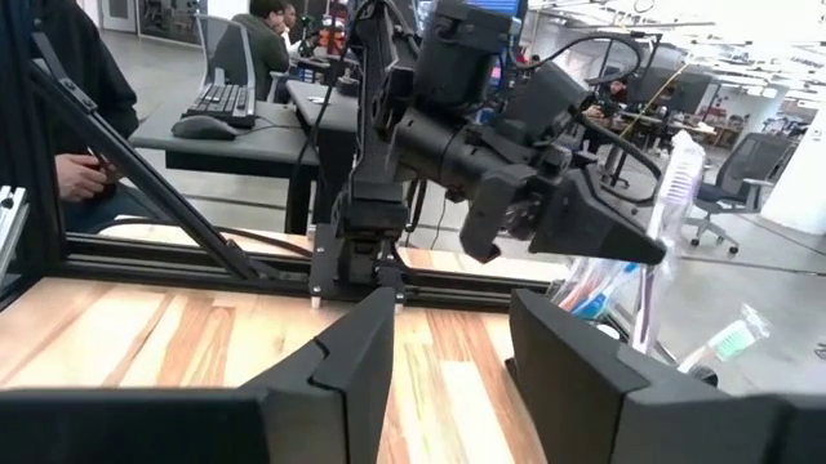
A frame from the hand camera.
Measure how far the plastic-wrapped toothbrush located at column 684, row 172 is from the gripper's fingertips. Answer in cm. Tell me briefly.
20.7 cm away.

